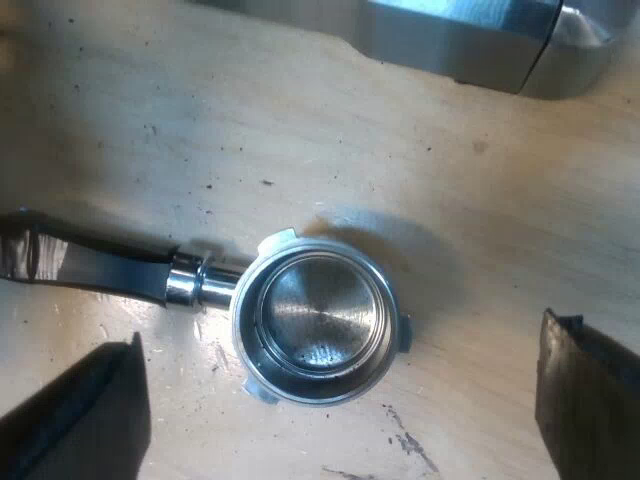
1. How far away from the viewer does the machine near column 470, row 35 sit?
Estimated at 189 mm.
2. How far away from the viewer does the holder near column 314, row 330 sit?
Estimated at 240 mm.
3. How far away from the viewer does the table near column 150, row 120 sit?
Estimated at 255 mm.
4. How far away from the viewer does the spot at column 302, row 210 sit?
Estimated at 248 mm.
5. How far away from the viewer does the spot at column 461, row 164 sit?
Estimated at 238 mm.
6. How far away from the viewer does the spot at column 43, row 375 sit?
Estimated at 270 mm.
